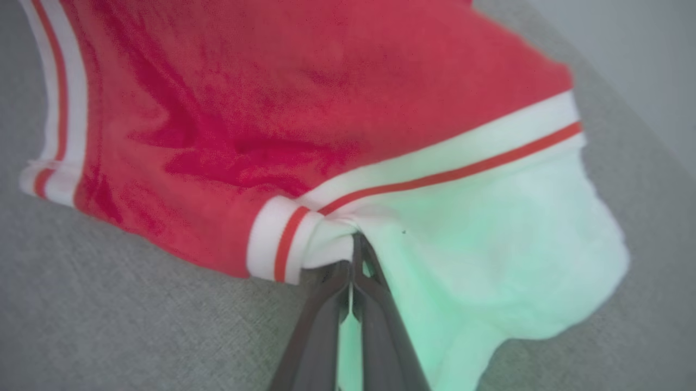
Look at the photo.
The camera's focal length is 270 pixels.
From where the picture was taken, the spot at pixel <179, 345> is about 4.4 inches away.
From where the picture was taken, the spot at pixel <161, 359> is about 4.4 inches away.
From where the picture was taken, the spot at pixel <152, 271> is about 4.6 inches away.
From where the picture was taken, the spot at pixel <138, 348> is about 4.3 inches away.
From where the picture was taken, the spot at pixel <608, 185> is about 7.2 inches away.
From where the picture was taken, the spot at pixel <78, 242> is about 4.5 inches away.
